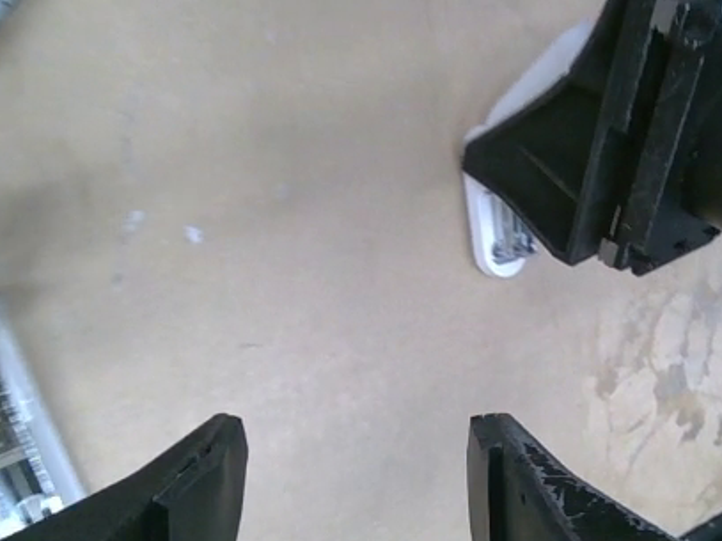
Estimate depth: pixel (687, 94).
21.2 centimeters
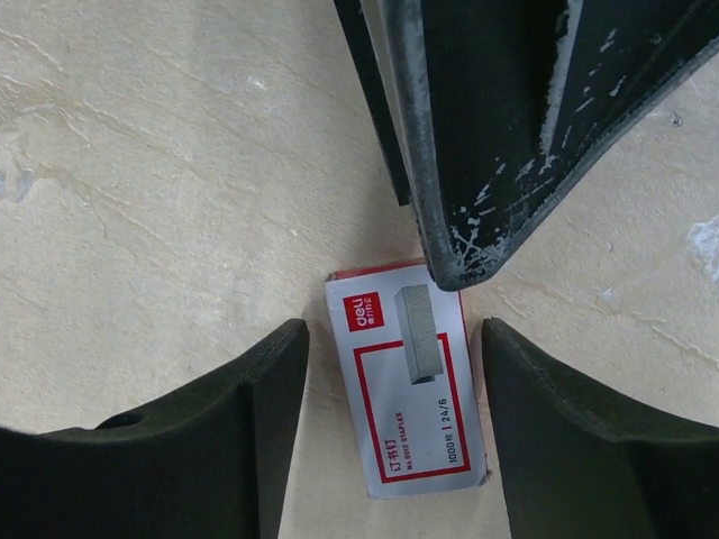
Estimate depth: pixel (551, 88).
7.2 centimeters
